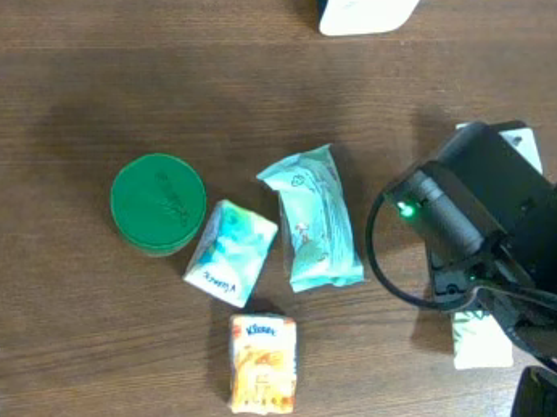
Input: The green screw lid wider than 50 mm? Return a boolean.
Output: True
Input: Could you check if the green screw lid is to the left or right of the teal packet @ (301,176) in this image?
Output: Left.
